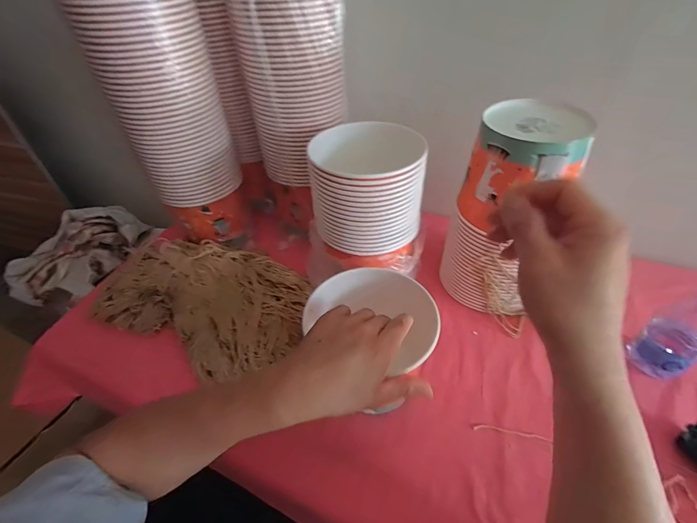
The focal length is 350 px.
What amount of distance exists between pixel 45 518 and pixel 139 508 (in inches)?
2.88

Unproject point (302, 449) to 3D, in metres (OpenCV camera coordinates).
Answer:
(-0.056, 0.226, 0.416)

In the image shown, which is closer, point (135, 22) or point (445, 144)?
point (135, 22)

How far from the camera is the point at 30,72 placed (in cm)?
104.9

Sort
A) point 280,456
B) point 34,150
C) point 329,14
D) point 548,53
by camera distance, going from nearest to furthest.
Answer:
point 280,456 → point 329,14 → point 548,53 → point 34,150

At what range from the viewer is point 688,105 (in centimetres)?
54.1

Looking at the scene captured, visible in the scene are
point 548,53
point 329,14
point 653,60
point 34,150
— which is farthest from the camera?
point 34,150

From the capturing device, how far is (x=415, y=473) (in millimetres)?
409

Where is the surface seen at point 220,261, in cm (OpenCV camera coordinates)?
(-21.4, 0.0, 57.6)

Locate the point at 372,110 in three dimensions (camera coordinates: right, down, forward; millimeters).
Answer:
(49, -307, 701)

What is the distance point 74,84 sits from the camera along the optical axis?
1.19 metres

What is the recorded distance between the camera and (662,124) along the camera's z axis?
0.57 metres

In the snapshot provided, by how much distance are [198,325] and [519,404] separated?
477mm

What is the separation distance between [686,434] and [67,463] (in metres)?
0.68

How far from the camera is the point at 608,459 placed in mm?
239

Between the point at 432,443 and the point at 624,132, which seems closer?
the point at 432,443

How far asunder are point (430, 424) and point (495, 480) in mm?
92

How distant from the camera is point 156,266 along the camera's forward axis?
568 mm

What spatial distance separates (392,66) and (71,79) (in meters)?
1.16

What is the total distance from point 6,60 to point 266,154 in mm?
962

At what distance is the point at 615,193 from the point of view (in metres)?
0.63

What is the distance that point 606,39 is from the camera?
23.25 inches
